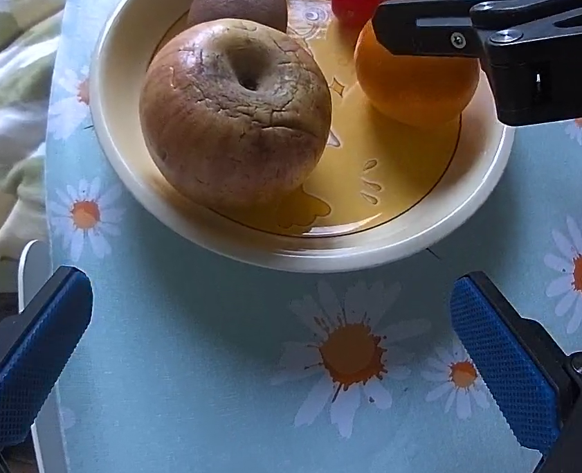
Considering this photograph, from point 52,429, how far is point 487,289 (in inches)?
6.24

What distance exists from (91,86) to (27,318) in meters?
0.116

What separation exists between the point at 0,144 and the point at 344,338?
388 mm

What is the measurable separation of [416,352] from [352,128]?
107 millimetres

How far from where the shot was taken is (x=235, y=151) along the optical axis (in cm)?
12.6

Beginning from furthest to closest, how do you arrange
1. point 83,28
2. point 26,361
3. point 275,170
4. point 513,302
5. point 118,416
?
1. point 83,28
2. point 513,302
3. point 118,416
4. point 275,170
5. point 26,361

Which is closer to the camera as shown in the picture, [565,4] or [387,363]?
[565,4]

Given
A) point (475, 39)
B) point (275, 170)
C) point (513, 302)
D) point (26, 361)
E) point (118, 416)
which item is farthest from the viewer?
point (513, 302)

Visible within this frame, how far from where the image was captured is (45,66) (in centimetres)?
35.9

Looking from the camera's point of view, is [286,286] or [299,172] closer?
[299,172]

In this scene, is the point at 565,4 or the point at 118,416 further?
the point at 118,416

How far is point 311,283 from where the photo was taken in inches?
7.10

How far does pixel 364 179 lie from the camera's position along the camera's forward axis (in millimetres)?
188

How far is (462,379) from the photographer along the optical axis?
0.170 m

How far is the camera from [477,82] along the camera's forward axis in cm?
16.4

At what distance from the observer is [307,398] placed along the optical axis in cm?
16.5

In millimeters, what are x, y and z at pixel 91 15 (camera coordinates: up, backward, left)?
(132, -218, 125)

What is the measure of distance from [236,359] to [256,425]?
1.15 inches

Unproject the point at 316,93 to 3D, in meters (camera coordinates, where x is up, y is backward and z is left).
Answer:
(0.048, -0.140, -0.009)

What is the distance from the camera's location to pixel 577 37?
0.073 m

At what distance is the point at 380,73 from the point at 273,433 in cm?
15.3

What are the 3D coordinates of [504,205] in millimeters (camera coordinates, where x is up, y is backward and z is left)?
(12, -197, -108)

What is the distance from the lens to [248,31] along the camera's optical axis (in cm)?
13.8
